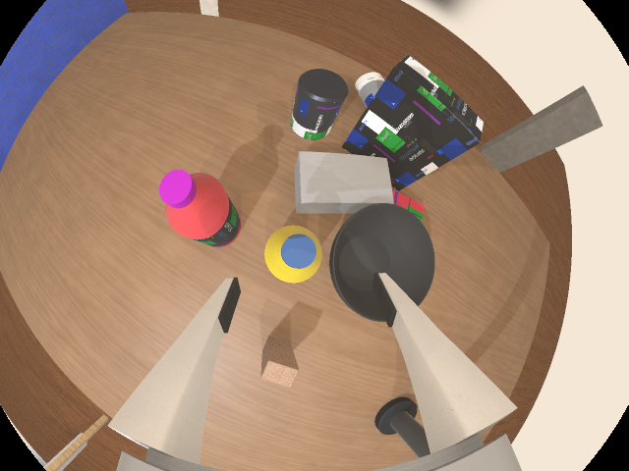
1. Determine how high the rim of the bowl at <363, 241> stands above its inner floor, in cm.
7.7
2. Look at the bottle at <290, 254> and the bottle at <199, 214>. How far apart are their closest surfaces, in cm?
5.0
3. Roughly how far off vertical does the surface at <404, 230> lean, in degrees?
20
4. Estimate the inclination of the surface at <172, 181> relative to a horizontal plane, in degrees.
0
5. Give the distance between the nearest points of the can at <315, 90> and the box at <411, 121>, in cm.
3.3
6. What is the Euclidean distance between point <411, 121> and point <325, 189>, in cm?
14.7
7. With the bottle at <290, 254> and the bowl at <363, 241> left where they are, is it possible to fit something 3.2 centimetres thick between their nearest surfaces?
no
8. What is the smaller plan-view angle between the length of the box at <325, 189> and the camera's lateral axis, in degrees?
3
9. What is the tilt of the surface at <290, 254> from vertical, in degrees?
90
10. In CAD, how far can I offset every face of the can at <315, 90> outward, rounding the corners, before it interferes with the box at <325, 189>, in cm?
5.5
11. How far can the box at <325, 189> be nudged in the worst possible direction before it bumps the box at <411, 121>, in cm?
0.5
